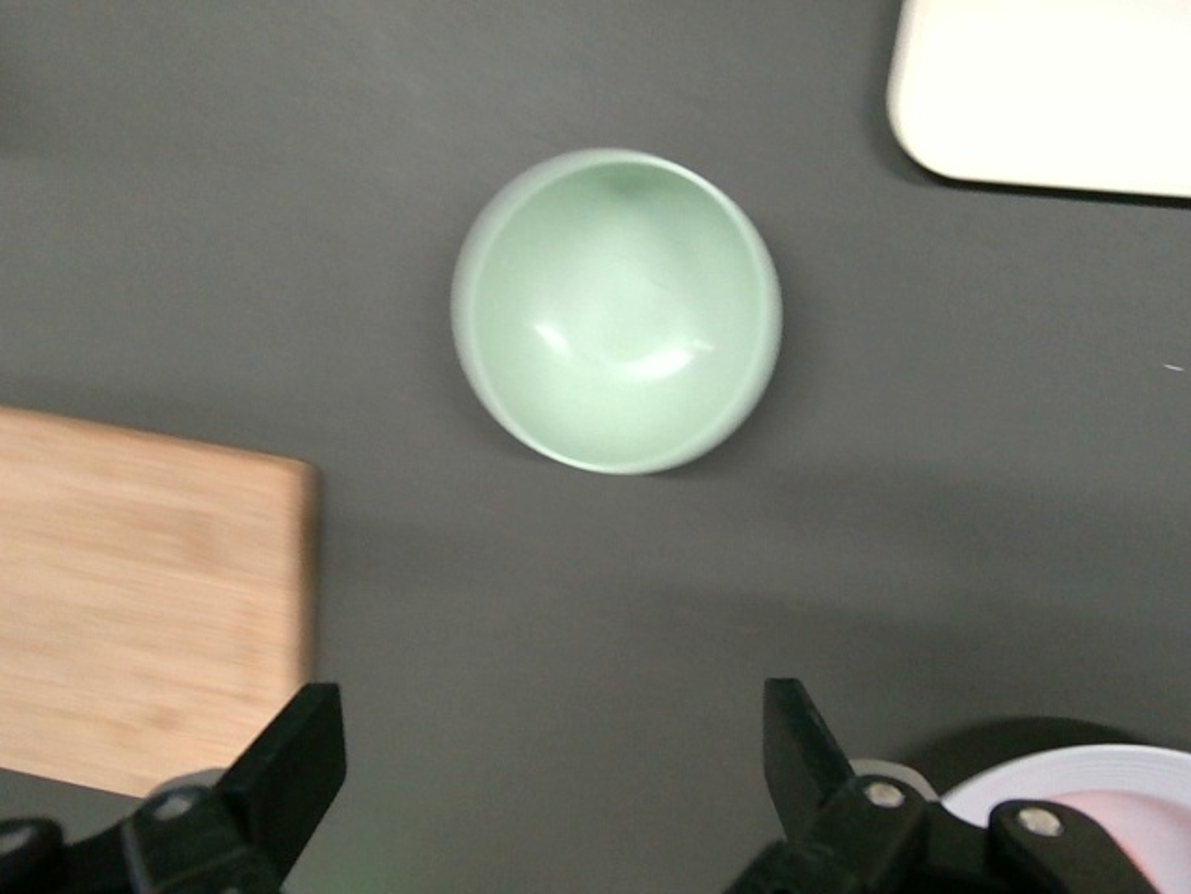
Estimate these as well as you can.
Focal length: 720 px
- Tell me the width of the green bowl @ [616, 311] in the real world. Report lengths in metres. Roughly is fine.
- about 0.14 metres
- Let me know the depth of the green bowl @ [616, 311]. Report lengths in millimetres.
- about 356 millimetres
